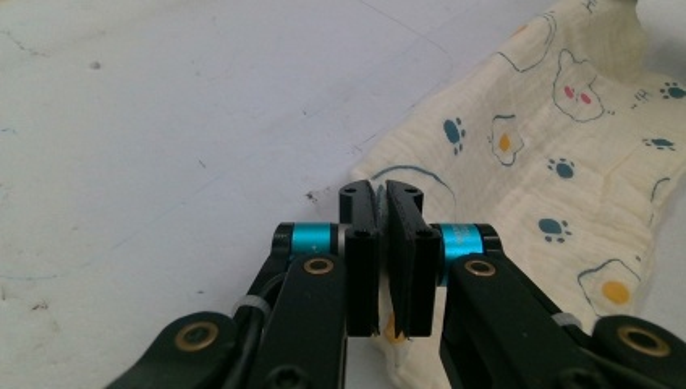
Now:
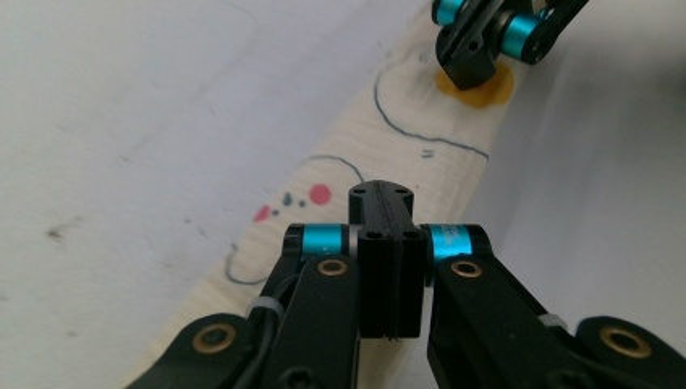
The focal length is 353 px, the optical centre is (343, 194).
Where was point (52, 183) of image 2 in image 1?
[303, 156]
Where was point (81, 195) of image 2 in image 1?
[326, 171]
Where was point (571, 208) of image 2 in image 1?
out of view
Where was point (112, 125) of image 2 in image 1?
[344, 120]
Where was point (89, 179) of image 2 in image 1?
[331, 159]
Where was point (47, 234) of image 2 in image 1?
[304, 196]
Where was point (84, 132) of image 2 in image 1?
[323, 121]
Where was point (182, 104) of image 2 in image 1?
[397, 115]
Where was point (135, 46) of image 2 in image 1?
[354, 60]
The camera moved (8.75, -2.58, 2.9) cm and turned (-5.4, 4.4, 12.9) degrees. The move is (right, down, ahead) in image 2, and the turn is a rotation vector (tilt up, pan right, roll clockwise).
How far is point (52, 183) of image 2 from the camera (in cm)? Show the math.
Same point in image 1: (303, 156)
Lens distortion: small
Corrected for the turn = (303, 156) rotated by (5.4, -4.4, -12.9) degrees = (263, 135)
Parallax in x = 263 - 52 = 211 px
Pixels from centre = 263 - 343 = -80 px
Depth = (focal length × move right - pixels from centre × move ahead) / parallax = (353 × 8.75 - (-80) × 2.9) / 211 = (3088.75 - (-232)) / 211 = 3320.75 / 211 = 15.7 cm
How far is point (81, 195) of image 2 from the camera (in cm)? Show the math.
Same point in image 1: (326, 171)
Lens distortion: small
Corrected for the turn = (326, 171) rotated by (5.4, -4.4, -12.9) degrees = (290, 145)
Parallax in x = 290 - 81 = 209 px
Pixels from centre = 290 - 343 = -53 px
Depth = (focal length × move right - pixels from centre × move ahead) / parallax = (353 × 8.75 - (-53) × 2.9) / 209 = (3088.75 - (-153.7)) / 209 = 3242.45 / 209 = 15.5 cm
